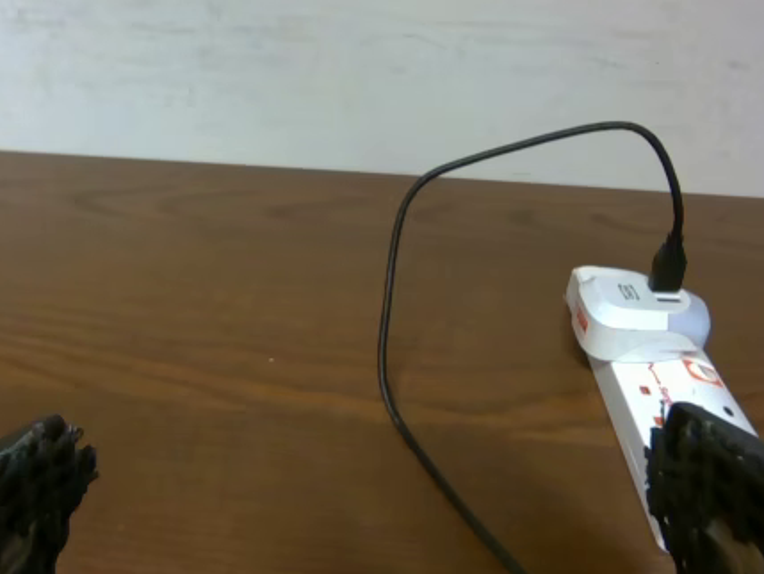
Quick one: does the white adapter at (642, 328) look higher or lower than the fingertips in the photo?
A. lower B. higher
B. higher

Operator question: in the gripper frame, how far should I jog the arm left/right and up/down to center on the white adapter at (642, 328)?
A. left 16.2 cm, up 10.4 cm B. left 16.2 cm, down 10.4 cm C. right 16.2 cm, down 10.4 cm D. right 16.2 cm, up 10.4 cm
C. right 16.2 cm, down 10.4 cm

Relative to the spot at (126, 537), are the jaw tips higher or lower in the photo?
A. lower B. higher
B. higher

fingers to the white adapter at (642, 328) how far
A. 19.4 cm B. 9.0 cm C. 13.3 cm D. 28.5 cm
D. 28.5 cm

